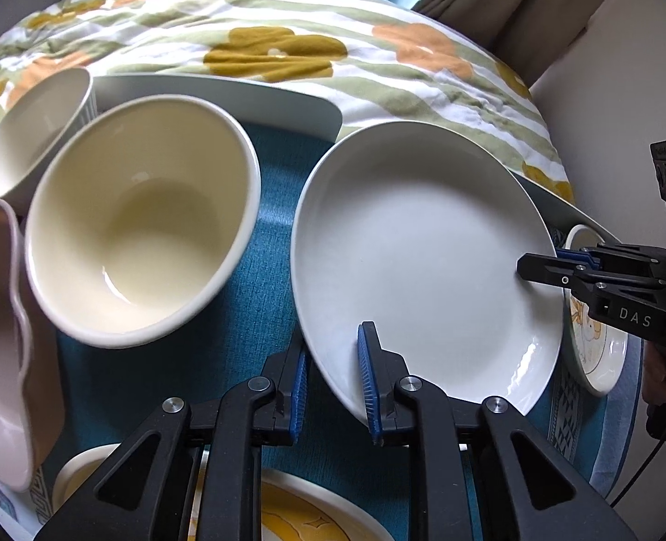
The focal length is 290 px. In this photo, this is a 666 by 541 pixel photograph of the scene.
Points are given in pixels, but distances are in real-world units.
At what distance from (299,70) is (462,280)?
1.623 feet

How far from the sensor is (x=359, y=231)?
0.144m

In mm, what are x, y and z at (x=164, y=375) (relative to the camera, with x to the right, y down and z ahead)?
(-90, 57, 126)

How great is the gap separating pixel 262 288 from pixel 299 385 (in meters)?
0.079

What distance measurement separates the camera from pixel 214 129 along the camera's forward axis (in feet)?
0.362

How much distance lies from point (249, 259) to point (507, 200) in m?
0.172

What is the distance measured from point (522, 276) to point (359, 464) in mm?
156

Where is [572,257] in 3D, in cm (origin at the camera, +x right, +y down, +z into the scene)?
(16.9, -0.7, 14.9)

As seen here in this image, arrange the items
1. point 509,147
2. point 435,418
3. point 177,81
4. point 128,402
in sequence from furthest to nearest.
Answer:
1. point 509,147
2. point 177,81
3. point 128,402
4. point 435,418

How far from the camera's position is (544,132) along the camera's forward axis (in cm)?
61.2

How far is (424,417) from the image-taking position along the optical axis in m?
0.065

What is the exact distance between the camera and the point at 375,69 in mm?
490

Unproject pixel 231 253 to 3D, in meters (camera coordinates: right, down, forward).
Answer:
(-0.035, -0.006, 0.094)

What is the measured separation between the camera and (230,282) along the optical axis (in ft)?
0.491

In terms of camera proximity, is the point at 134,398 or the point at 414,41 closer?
the point at 134,398

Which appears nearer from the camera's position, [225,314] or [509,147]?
[225,314]

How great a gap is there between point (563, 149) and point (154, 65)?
120.9 cm

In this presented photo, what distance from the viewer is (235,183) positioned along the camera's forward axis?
0.113 m

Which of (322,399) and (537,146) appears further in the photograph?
(537,146)

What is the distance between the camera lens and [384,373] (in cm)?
8.8

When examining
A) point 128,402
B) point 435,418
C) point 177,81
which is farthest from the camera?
point 177,81

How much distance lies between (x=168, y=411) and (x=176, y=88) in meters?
0.192

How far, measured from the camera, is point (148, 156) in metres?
0.119
